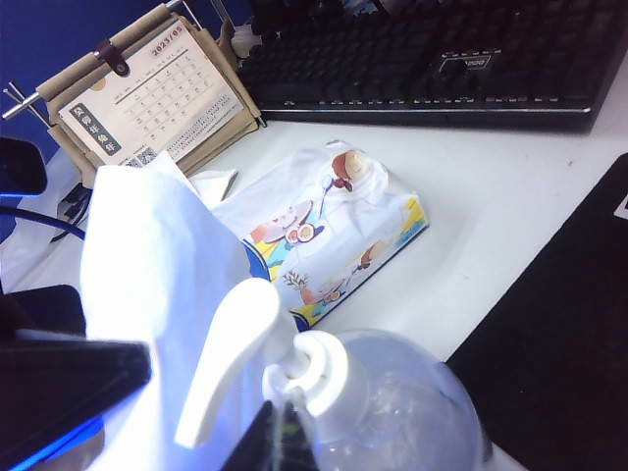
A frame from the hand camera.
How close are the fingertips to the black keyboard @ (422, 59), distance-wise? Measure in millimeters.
around 372 mm
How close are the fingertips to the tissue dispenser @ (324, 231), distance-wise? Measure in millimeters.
around 191 mm
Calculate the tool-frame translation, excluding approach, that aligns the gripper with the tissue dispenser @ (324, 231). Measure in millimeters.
8 mm right, then 64 mm down
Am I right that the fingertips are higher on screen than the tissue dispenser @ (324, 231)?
no
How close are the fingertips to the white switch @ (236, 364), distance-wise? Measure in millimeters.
around 14 mm
